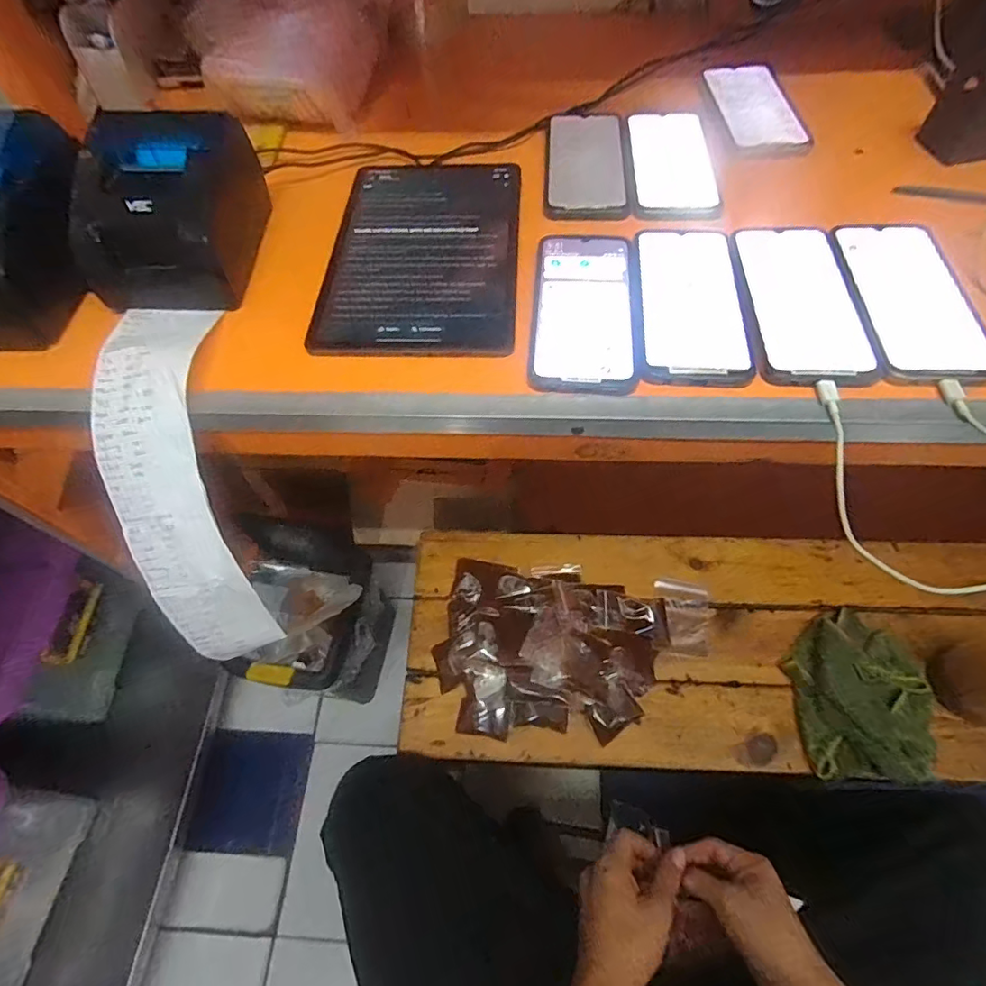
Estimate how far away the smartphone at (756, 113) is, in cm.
54.4
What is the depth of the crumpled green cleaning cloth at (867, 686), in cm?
60.2
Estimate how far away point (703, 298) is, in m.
0.406
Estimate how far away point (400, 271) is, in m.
0.454
